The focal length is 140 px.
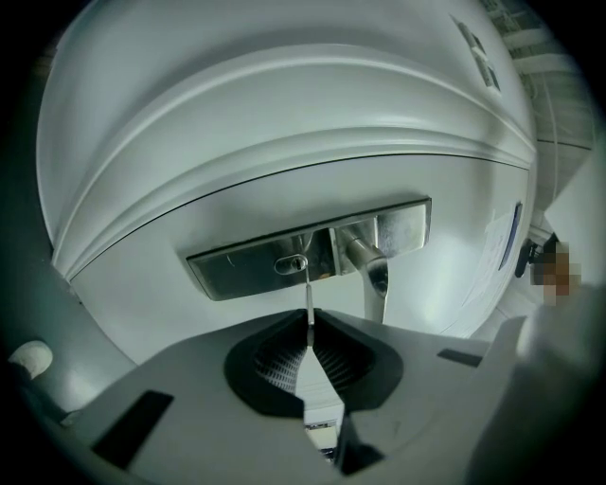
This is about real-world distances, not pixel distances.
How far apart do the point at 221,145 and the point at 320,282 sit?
0.643ft

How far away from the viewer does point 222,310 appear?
19.2 cm

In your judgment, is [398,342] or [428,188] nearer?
[398,342]

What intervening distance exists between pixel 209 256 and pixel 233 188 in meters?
0.083

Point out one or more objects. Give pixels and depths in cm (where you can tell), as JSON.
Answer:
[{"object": "key", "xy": [308, 298]}, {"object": "keyhole", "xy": [290, 265], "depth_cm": 16.1}]

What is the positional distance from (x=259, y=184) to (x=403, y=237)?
0.184 metres

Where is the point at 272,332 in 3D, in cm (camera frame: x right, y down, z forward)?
(-1.7, 4.7, 6.5)

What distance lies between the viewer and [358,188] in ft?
0.480

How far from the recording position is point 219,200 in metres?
0.135

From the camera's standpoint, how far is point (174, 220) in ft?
0.441

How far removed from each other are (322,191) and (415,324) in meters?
0.398

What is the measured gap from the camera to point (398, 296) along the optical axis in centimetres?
22.7

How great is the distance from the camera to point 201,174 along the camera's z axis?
11.8 centimetres

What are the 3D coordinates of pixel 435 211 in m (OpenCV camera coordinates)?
(0.193, -0.044, 0.168)

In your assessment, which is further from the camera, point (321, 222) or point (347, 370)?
point (321, 222)

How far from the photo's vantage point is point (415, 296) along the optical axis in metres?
0.236

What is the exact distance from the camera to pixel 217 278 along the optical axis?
0.522 ft
